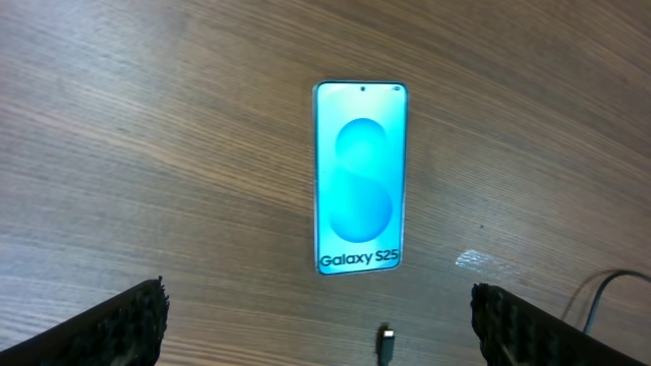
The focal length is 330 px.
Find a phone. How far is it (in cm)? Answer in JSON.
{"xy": [360, 107], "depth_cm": 23.6}
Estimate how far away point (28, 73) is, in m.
0.194
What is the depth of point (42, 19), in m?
0.191
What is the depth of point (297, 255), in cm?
25.4
